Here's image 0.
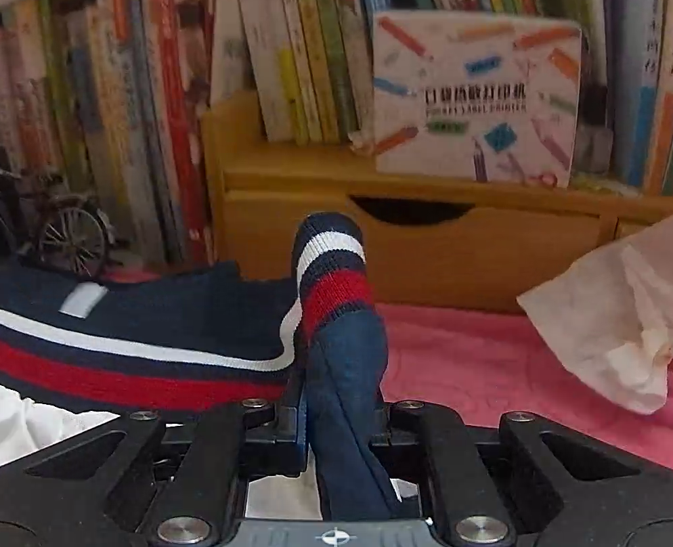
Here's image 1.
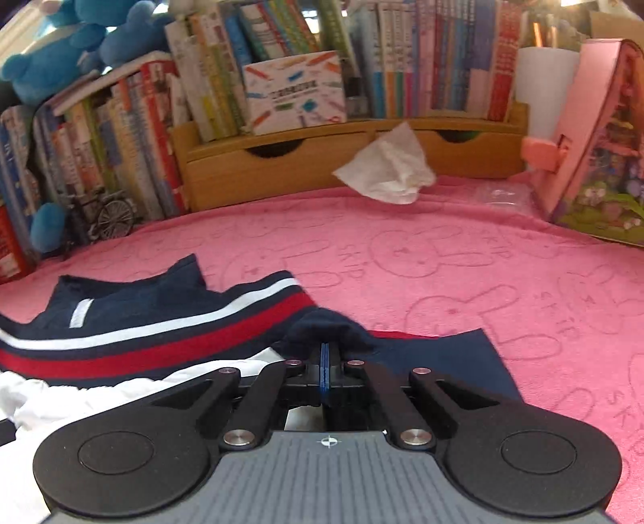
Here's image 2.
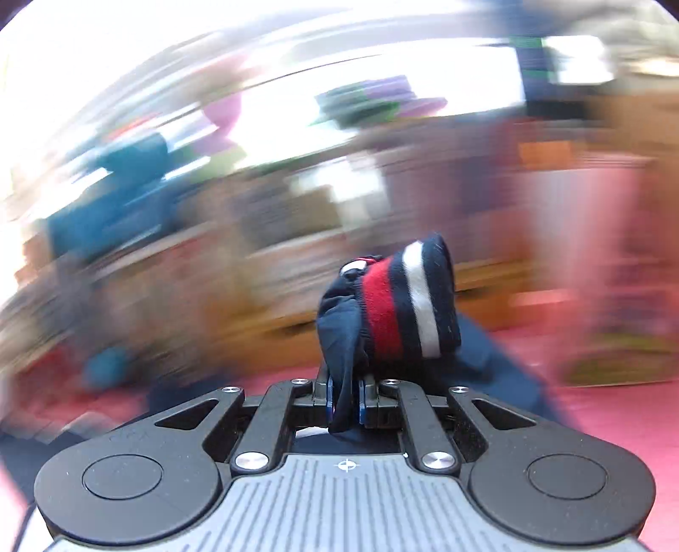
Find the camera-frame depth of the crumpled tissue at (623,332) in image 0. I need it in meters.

0.251 m

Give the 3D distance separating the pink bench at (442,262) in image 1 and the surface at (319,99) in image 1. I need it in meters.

0.238 m

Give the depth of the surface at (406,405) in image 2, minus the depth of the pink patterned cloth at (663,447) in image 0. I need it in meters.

-0.130 m

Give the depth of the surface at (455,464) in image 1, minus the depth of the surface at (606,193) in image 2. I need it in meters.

-0.209 m

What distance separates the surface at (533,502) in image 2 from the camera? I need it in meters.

0.039 m

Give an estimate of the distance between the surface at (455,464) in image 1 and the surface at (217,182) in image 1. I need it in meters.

0.381 m

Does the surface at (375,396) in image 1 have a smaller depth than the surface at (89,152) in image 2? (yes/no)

yes

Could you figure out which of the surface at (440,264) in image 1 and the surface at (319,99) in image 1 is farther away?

the surface at (319,99) in image 1

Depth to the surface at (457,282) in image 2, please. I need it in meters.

0.395 m

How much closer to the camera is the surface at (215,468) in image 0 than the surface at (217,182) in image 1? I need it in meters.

0.279 m

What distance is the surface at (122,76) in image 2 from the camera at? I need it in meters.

0.428 m

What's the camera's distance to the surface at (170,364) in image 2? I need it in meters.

0.481 m

